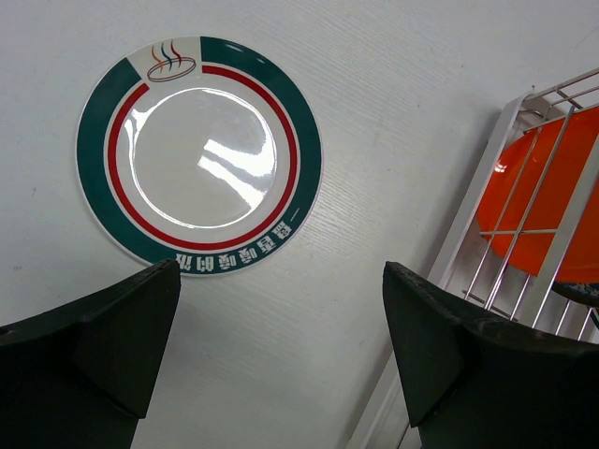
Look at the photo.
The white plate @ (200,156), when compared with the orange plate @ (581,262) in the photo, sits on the left.
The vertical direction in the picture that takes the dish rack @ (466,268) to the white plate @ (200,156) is up.
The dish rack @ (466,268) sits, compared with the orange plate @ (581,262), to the left in the photo.
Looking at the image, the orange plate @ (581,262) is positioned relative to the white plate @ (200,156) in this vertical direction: down.
